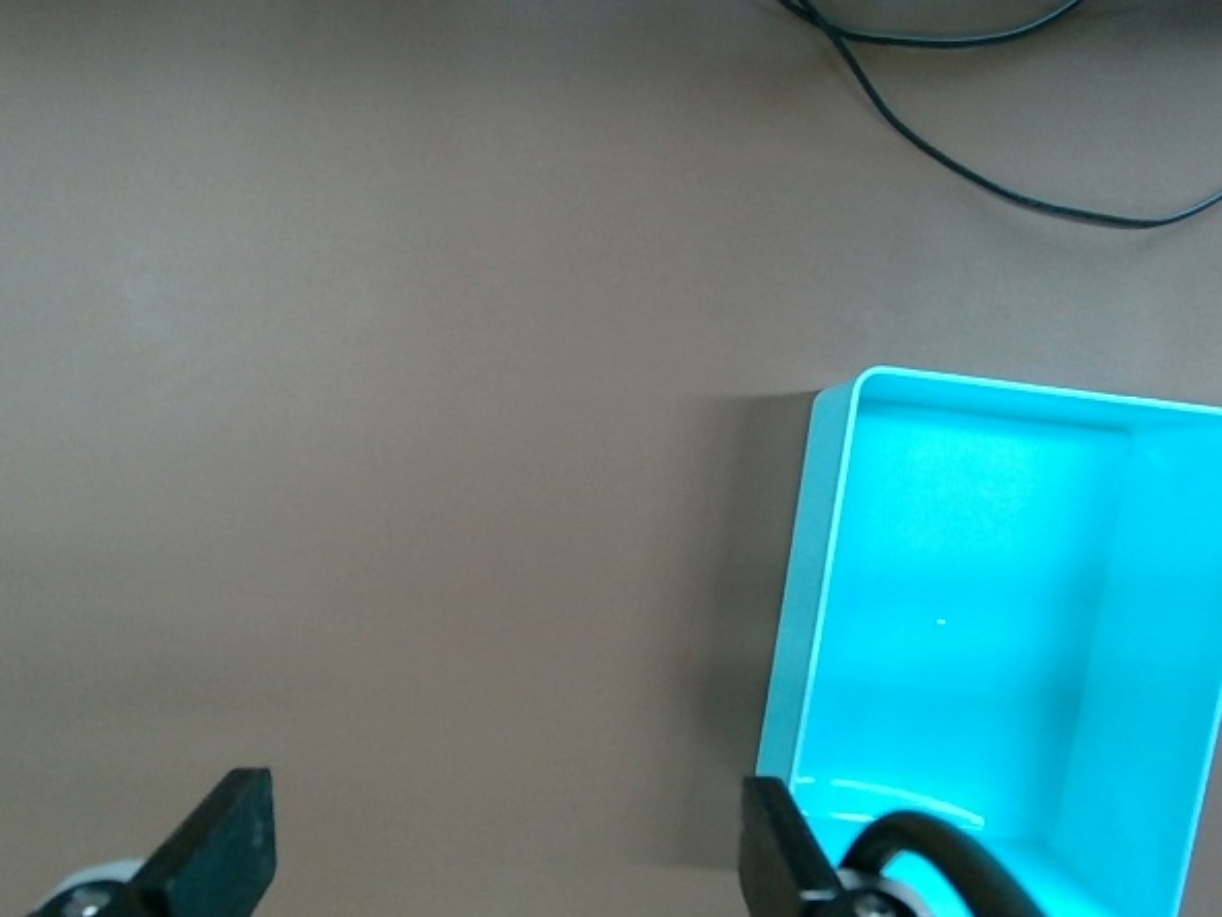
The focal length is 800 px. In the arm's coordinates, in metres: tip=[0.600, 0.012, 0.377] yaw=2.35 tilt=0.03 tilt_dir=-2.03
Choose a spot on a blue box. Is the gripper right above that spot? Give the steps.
Blue box: at (812, 599)
Where the gripper would land: (551, 539)
Offset right in the picture ~ 0.151 m
Offset up in the picture ~ -0.025 m
Picture right, in the arm's axes = (cos(yaw), sin(yaw)) = (cos(2.35), sin(2.35)) = (-0.703, 0.711)
Picture up, in the arm's axes = (-sin(yaw), cos(yaw)) = (-0.711, -0.703)
Move = offset right * picture right + offset up * picture up = 0.151 * (-0.703, 0.711) + (-0.025) * (-0.711, -0.703) = (-0.088, 0.125) m
Goal = tip + move = (0.600, 0.012) + (-0.088, 0.125) = (0.512, 0.137) m
Length of the move = sqrt((-0.088)**2 + 0.125**2) = 0.153 m
Lined up (within 0.02 m)? 0.153 >= 0.02, so no
